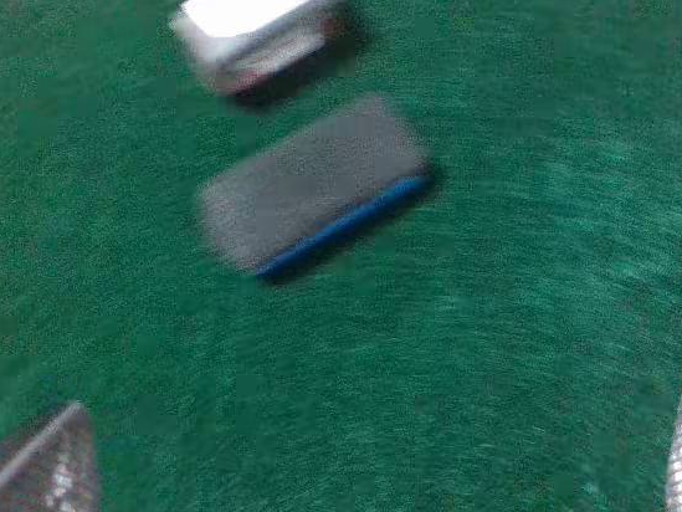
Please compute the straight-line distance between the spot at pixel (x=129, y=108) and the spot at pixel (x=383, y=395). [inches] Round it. 8 inches
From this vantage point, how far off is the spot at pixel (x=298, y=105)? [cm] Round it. 43 centimetres
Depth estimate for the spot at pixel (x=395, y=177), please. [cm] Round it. 40 centimetres
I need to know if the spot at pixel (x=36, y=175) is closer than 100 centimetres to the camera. Yes
